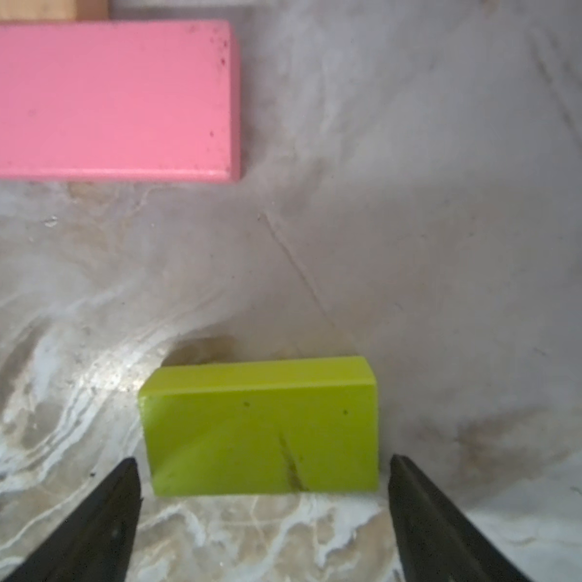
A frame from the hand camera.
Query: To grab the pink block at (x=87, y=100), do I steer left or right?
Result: Left.
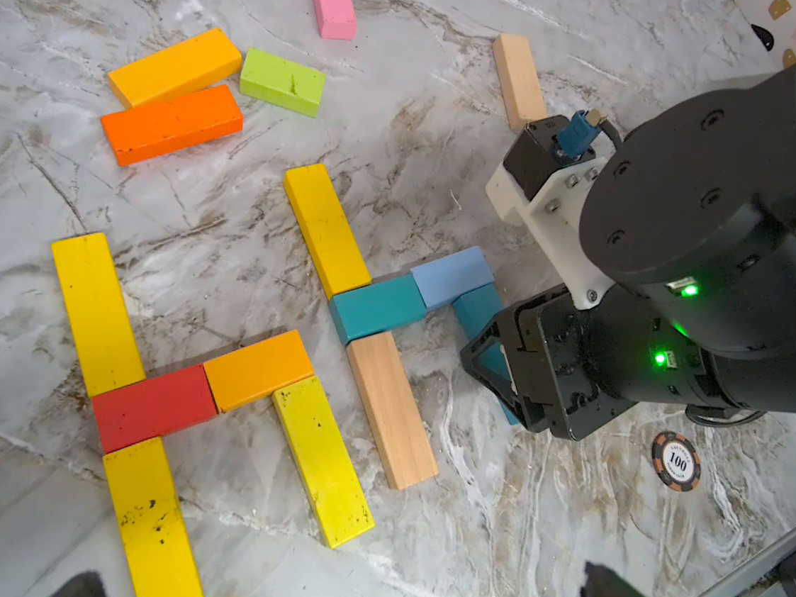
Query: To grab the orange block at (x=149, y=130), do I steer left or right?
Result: Left.
